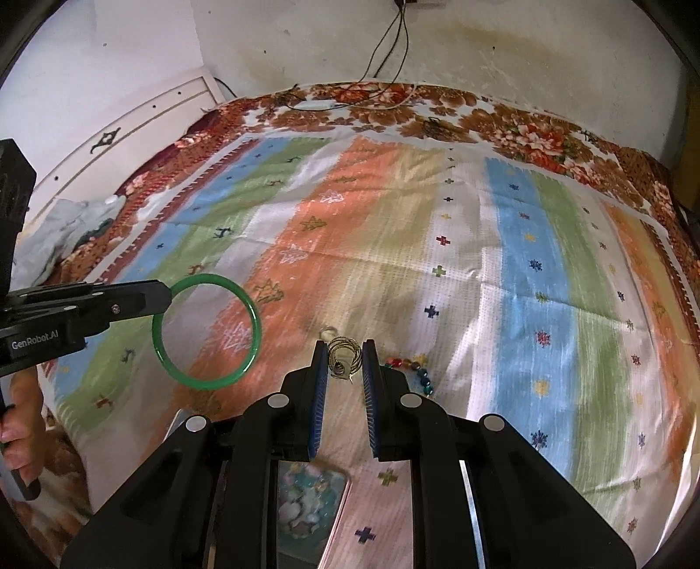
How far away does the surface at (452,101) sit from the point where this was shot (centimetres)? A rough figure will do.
67 cm.
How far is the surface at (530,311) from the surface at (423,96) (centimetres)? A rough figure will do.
79 cm.
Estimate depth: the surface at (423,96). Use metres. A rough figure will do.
0.71 m.
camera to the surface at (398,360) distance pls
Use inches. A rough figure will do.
10 in.
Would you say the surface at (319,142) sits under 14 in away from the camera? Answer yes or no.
No.
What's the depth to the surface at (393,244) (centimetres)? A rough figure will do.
35 cm.
